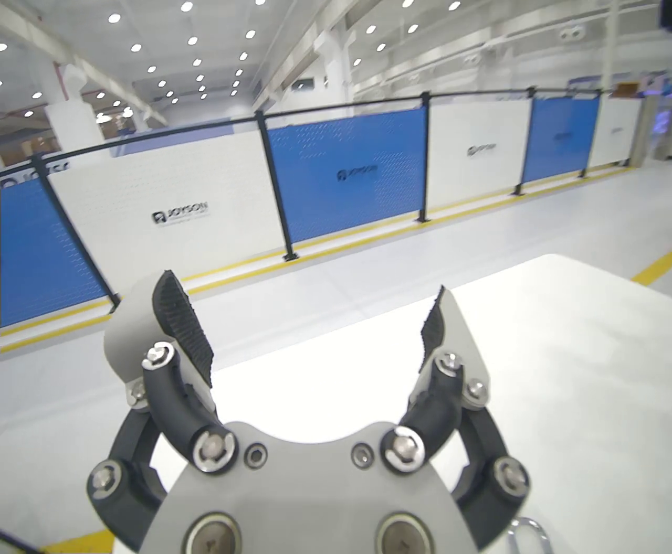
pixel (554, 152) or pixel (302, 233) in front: Pixel (302, 233).
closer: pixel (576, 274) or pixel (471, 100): Pixel (576, 274).
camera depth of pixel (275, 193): 6.7 ft.
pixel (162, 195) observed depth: 5.8 ft.
